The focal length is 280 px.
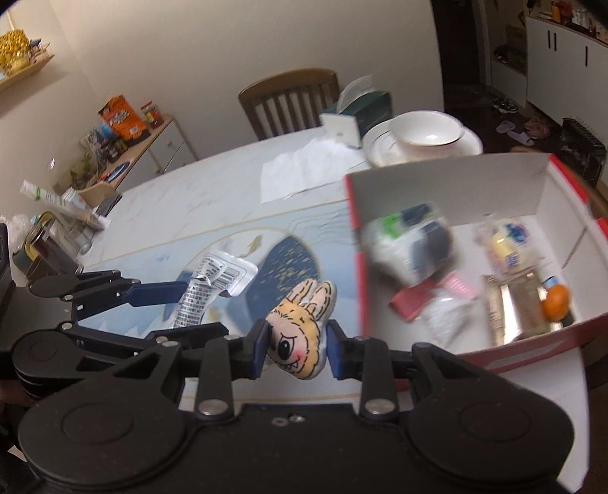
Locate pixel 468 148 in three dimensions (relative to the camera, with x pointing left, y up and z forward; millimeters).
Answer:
(-282, 183, 379)

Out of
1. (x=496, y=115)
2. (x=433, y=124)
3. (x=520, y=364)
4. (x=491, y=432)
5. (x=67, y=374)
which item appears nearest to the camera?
(x=491, y=432)

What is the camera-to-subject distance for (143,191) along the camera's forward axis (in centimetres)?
74.1

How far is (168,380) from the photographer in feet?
0.23

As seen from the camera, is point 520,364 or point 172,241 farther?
point 172,241

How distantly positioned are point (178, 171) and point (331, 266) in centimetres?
58.7

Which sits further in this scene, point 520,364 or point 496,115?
point 496,115

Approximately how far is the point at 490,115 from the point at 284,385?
102.82 inches

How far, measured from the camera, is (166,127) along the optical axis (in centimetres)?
113.3

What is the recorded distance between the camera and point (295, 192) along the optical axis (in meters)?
0.49

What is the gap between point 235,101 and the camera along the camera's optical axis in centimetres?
115.8

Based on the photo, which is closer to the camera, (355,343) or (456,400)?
(456,400)

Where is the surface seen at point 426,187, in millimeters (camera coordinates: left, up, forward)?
(-152, 86, 302)

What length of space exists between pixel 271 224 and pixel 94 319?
1.330 ft

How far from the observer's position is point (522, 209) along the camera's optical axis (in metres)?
0.30

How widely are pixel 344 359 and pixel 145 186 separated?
861 mm

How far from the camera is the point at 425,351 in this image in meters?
0.08

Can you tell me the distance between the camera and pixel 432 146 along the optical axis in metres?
0.33

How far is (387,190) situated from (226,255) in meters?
0.20

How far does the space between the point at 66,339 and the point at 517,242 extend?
1.326 ft

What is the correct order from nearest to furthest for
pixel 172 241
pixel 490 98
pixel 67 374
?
pixel 67 374, pixel 172 241, pixel 490 98

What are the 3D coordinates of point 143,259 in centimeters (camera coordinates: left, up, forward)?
(31.1, 0.1, 51.4)

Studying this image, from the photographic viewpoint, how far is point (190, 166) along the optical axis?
72.0 cm
